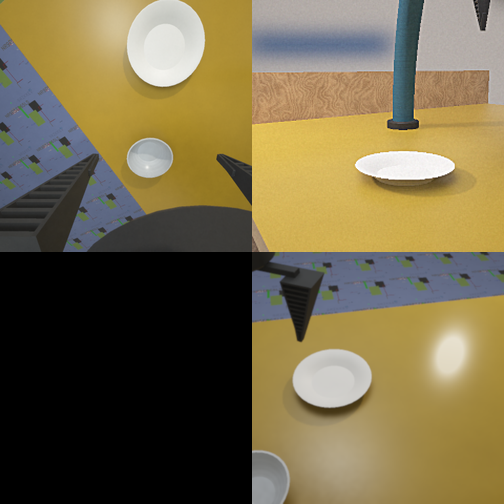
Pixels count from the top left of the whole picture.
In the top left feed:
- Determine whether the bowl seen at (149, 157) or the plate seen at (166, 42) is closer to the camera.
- the plate
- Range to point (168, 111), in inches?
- 12.9 in
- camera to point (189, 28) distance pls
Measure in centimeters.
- 26.0 cm
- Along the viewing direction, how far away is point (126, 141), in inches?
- 14.3 in
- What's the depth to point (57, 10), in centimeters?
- 28.1 cm
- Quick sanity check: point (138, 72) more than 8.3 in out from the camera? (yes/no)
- yes
